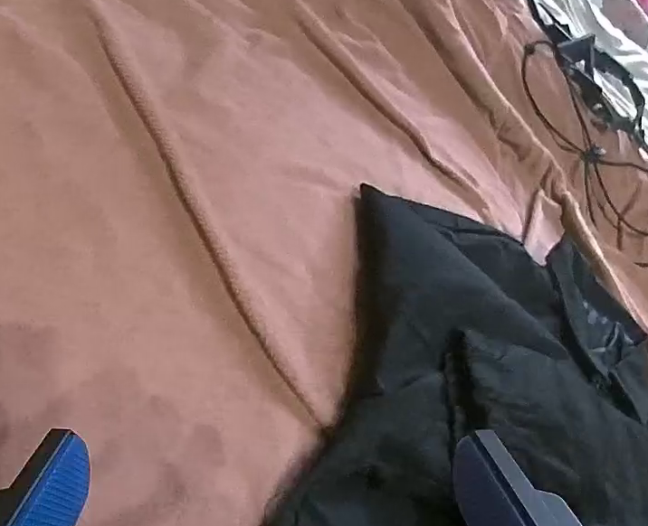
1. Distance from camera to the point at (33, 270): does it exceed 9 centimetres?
yes
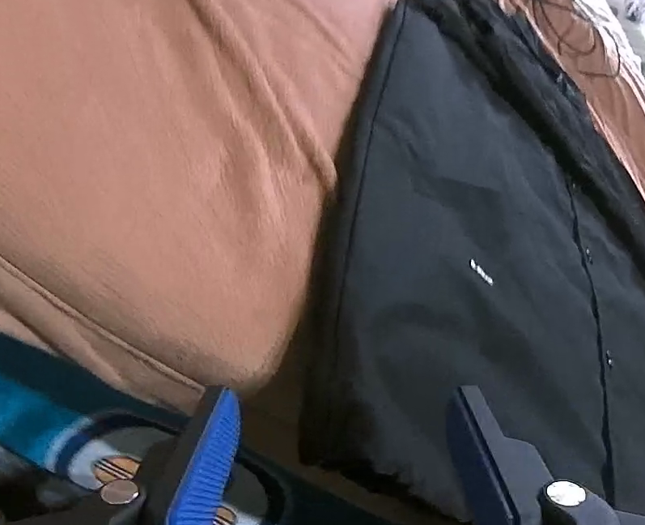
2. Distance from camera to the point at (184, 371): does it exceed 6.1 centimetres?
yes
